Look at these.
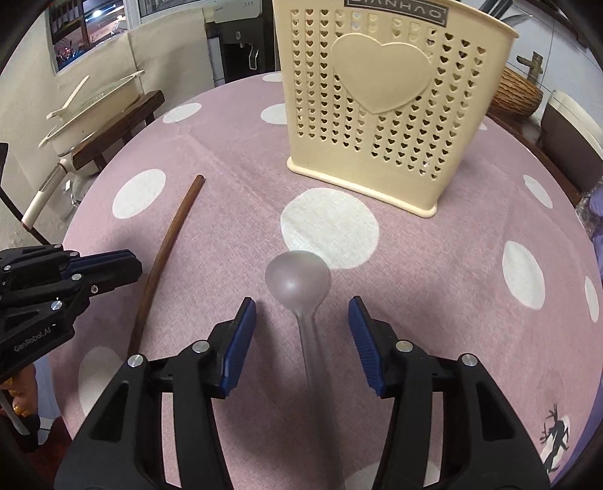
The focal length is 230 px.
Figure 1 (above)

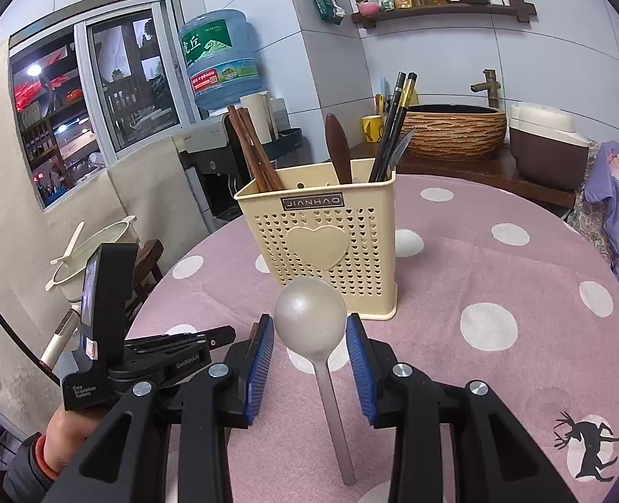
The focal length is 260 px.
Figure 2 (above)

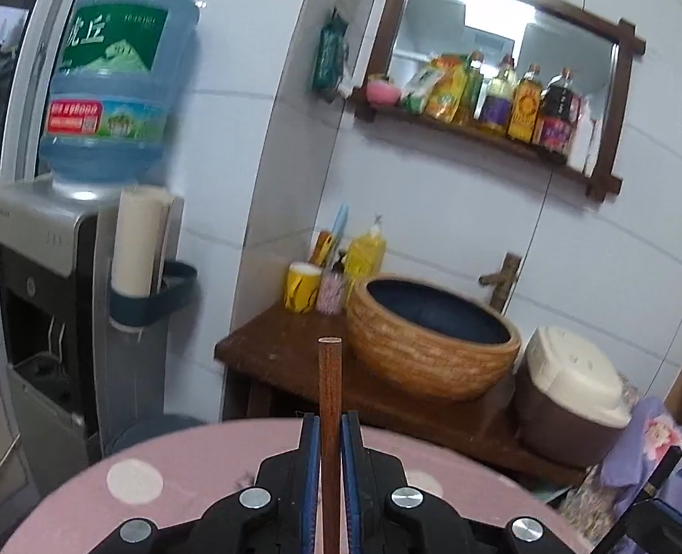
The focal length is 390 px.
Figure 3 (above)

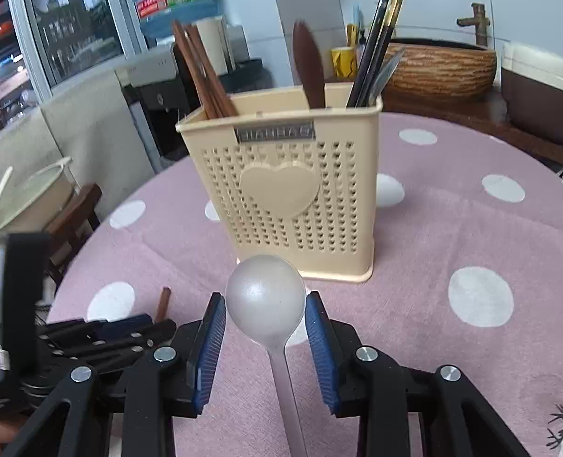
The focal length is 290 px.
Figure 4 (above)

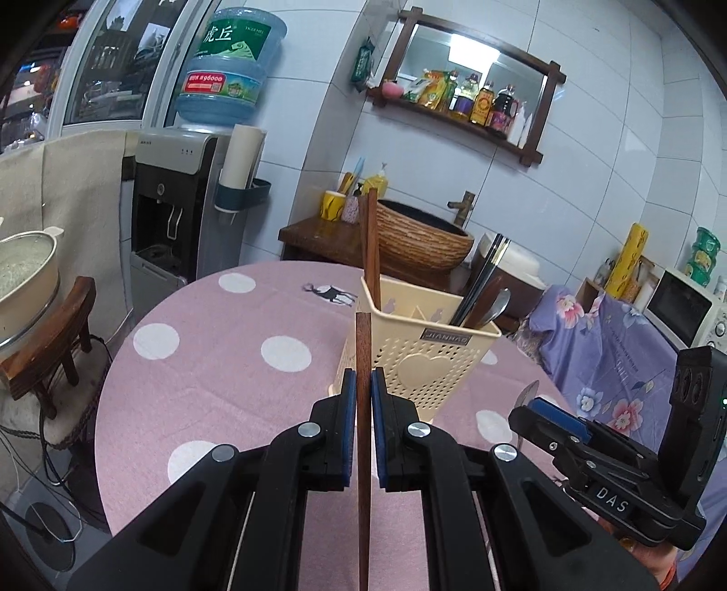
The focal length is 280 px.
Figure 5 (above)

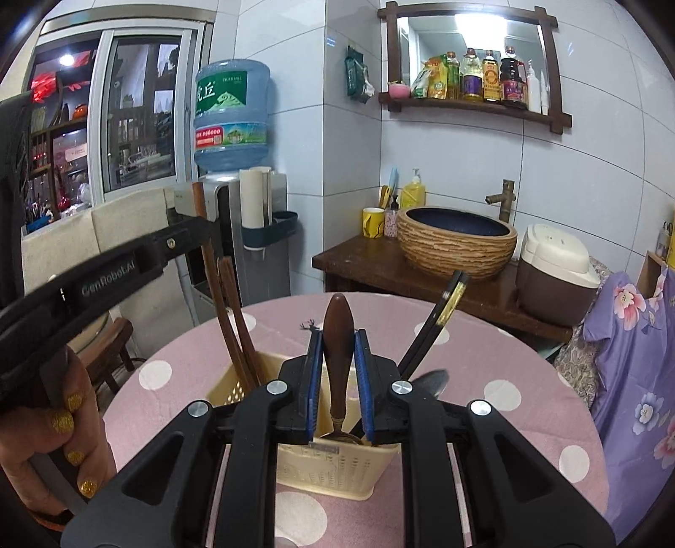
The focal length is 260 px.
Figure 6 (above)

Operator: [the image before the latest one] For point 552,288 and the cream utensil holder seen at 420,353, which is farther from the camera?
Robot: point 552,288
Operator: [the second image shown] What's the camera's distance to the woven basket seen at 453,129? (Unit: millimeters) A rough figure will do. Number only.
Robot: 547
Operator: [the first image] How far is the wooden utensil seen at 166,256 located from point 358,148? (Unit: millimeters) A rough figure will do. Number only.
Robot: 159
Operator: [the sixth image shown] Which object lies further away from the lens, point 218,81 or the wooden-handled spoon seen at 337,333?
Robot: point 218,81
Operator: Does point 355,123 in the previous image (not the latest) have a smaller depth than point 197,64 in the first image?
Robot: no
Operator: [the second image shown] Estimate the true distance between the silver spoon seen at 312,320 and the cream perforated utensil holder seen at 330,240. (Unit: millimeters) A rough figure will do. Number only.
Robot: 112
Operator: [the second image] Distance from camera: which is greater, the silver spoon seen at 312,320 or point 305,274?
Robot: point 305,274
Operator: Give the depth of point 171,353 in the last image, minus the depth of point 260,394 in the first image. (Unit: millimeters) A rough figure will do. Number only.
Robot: 290
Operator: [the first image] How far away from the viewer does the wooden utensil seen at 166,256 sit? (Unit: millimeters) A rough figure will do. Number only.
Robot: 147
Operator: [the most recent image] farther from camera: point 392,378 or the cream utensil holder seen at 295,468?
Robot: cream utensil holder seen at 295,468
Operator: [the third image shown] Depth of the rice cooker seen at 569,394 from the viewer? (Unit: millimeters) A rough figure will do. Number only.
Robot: 547
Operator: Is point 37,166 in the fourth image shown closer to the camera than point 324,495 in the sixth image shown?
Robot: no
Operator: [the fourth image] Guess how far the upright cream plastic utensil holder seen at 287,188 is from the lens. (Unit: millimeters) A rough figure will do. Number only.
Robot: 199
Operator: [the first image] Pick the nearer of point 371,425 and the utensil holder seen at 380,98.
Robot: point 371,425
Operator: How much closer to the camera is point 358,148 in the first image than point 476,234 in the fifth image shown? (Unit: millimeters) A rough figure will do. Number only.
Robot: 972
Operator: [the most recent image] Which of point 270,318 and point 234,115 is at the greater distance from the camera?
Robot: point 234,115
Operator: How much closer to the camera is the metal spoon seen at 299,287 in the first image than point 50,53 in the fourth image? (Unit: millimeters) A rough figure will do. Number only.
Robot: 471
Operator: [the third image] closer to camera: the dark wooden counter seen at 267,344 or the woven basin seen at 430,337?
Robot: woven basin
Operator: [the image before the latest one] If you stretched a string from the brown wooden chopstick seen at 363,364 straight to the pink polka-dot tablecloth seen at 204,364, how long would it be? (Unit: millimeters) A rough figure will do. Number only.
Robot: 264
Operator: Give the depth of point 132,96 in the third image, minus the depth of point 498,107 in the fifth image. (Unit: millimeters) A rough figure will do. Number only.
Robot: -239
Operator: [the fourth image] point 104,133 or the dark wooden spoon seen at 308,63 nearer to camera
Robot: dark wooden spoon seen at 308,63
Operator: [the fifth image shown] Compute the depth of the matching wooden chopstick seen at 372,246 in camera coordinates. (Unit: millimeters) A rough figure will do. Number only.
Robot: 248
